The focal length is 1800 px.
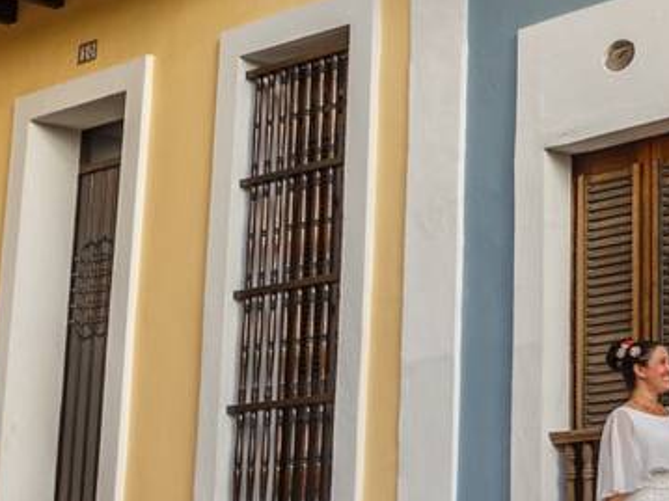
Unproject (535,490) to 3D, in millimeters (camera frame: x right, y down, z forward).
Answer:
(976, 1172, 8710)

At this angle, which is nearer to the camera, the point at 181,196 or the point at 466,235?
the point at 466,235

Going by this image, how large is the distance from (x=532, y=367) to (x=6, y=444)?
459cm

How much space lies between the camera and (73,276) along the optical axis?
12.8m

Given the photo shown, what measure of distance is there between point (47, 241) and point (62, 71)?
1.16 metres

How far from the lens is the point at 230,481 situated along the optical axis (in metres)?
10.5

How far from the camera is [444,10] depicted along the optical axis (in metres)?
9.83

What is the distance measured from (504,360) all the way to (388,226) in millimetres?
1209

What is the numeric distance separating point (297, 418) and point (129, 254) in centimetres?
188

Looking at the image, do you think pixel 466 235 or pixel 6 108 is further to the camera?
pixel 6 108

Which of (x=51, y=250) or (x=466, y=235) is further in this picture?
(x=51, y=250)

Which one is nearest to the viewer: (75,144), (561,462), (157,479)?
(561,462)

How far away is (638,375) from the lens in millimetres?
7252

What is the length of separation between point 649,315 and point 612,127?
3.07ft

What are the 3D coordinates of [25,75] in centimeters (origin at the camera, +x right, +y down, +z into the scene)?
(-214, -122, 1294)

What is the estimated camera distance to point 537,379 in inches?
347

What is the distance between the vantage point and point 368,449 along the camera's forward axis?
969cm

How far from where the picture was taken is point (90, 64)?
12.4m

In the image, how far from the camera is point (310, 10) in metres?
10.7

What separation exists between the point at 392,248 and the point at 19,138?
3874mm

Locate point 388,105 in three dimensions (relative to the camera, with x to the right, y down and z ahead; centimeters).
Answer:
(30, -81, 1008)

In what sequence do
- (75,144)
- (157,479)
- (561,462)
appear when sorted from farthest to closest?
1. (75,144)
2. (157,479)
3. (561,462)

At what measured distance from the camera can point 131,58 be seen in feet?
39.4
